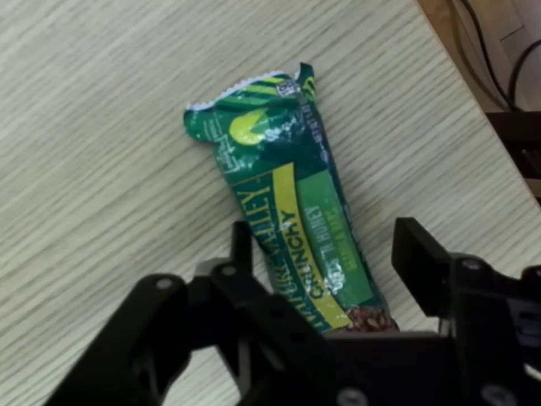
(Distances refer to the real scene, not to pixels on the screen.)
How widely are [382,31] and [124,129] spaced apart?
0.357 feet

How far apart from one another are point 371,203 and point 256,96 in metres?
0.068

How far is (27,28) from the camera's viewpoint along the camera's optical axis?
0.146 m

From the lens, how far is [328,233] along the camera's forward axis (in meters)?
0.148

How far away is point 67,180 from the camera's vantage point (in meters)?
0.159

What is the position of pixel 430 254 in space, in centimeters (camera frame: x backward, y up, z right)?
(-13.7, -1.7, 5.2)

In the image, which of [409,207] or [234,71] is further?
[409,207]

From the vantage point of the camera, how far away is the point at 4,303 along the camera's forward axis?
165mm

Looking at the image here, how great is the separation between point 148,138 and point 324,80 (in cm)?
7.4

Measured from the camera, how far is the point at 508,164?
0.602 feet

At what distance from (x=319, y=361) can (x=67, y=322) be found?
134mm

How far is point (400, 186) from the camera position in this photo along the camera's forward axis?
0.179 m

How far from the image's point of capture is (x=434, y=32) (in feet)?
0.551

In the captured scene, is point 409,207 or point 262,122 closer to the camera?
point 262,122

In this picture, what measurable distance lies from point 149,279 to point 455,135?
0.138 meters

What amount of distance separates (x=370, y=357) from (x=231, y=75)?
115mm

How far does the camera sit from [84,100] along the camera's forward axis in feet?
0.506

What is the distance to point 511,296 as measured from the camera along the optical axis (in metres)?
0.114

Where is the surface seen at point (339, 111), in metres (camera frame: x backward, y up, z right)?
(-0.169, 0.037, 0.028)

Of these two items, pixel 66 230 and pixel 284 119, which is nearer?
pixel 284 119

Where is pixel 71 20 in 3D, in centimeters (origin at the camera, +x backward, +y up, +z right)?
(-14.8, 6.8, -7.4)
